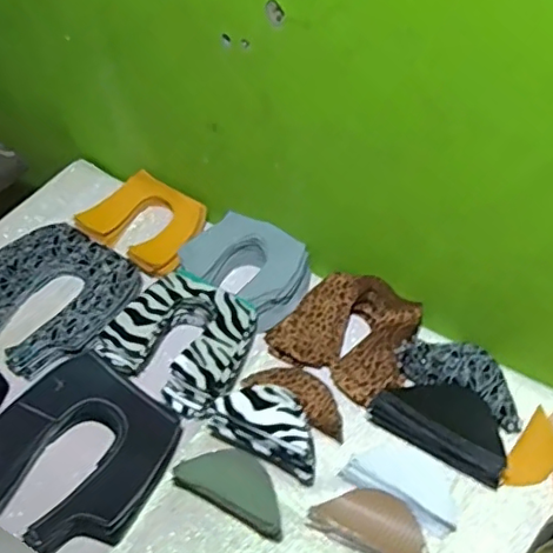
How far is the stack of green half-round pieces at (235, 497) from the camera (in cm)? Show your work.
Endpoints: (173, 468), (282, 533)
Actual size ≈ 12.8 cm
Size in the image = sqrt((282 - 173)^2 + (533 - 468)^2) = 127 px
Focal length ≈ 660 px
Depth = focal length * actual size / size in the image = 660 * 12.8 / 127 = 66.5 cm
